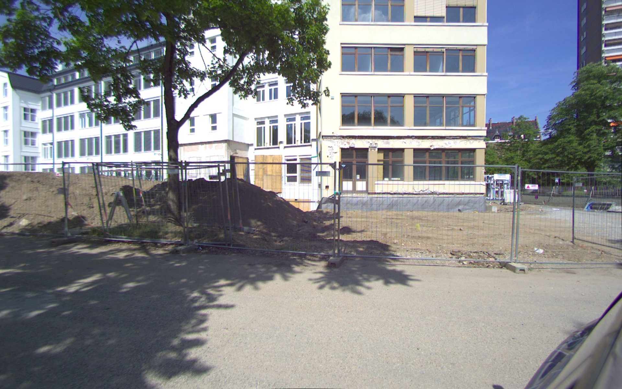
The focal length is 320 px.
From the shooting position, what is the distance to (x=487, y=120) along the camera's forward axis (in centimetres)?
2611

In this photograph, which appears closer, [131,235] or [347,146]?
[131,235]

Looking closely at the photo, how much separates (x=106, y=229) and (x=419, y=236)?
9212mm

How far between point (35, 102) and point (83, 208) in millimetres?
60642

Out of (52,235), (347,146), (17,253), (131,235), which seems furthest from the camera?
(347,146)

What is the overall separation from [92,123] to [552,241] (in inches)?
2246

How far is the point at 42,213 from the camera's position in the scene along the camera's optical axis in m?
10.5

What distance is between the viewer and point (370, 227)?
12685mm

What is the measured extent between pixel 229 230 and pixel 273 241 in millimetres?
1254

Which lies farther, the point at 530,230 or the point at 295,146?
the point at 295,146

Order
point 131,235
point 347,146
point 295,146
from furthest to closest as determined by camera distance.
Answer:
point 295,146 > point 347,146 > point 131,235

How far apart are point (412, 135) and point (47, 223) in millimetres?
23333

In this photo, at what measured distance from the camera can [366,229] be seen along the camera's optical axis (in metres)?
12.0

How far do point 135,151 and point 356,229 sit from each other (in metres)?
41.4

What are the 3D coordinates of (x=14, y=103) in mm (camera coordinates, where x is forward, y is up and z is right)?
(52551, 13718, -47796)

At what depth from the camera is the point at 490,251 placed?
7.87m

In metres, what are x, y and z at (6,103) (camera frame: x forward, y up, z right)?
(53.07, 13.86, -49.57)

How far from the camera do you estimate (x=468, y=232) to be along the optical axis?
37.2ft

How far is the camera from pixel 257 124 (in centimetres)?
3495

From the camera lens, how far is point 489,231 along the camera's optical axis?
454 inches

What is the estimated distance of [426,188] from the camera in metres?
25.7

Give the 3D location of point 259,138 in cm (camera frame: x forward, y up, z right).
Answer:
(3730, 584, -554)
